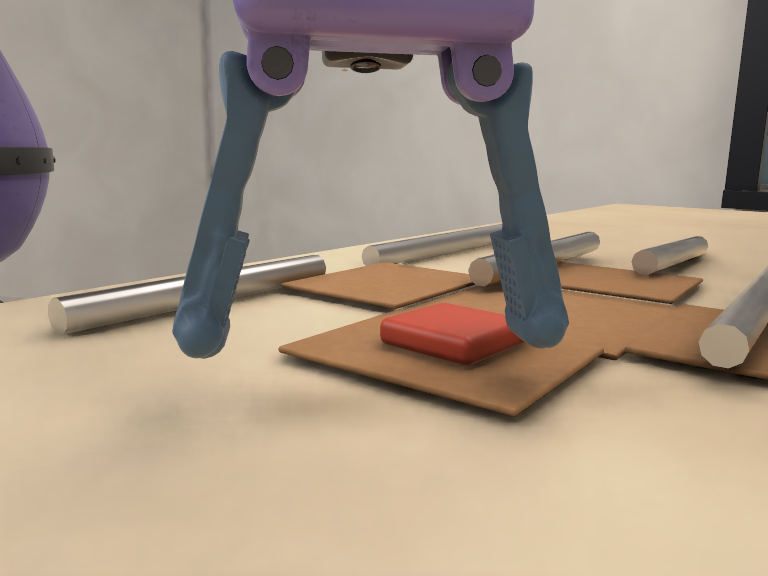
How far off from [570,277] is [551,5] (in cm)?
200.9

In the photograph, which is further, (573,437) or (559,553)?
(573,437)

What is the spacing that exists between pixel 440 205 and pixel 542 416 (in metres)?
2.355

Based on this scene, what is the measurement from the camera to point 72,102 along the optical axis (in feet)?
8.903

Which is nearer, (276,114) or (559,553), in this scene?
(559,553)

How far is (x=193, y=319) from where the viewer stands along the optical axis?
0.200 m

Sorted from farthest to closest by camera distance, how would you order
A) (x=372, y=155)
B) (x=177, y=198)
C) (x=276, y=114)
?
(x=177, y=198), (x=276, y=114), (x=372, y=155)

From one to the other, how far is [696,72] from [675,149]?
230 millimetres

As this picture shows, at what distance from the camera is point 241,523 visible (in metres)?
0.153

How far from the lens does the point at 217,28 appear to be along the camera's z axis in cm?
313.7

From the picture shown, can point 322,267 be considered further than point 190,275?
Yes

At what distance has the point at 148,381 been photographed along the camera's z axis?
0.804 ft

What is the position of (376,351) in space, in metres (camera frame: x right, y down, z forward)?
(-0.003, 0.026, 0.267)

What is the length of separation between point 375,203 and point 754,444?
2.565 m

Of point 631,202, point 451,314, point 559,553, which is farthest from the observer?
point 631,202

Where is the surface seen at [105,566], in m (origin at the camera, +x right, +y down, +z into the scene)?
(-0.059, 0.059, 0.136)

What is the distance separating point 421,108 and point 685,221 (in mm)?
1741

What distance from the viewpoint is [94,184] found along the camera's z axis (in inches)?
111.80

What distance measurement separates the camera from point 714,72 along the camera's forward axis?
190.6cm

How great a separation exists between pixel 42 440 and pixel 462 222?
2.352 metres

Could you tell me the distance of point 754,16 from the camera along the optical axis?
5.579 ft

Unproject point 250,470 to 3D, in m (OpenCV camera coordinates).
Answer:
(-0.037, 0.051, 0.178)

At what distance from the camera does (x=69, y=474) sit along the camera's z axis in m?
0.174
